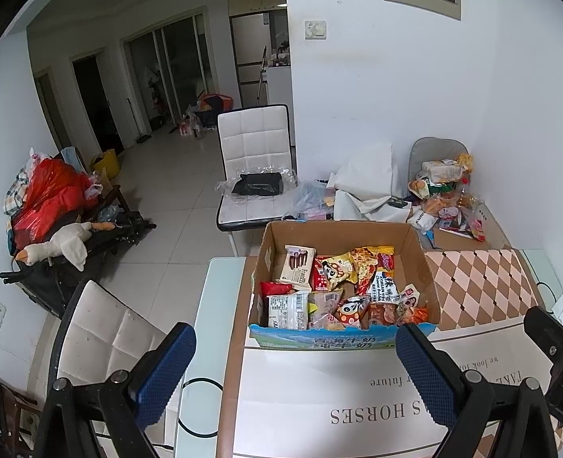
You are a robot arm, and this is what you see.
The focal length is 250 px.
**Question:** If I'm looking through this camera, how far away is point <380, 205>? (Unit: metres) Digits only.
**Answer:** 1.11

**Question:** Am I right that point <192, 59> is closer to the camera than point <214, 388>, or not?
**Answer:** No

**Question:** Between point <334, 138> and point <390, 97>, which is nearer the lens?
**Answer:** point <390, 97>

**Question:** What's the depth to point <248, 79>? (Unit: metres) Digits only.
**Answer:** 3.12

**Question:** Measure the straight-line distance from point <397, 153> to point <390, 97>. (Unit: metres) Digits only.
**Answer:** 0.30

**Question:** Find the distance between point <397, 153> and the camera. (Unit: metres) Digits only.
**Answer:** 1.14

